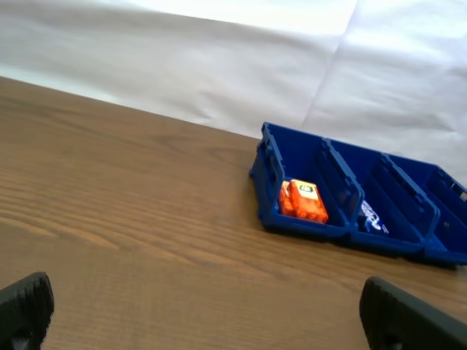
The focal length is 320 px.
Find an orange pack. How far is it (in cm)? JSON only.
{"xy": [308, 206], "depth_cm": 38.0}
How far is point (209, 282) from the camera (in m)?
0.31
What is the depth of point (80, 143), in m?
0.45
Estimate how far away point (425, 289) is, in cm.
37.5
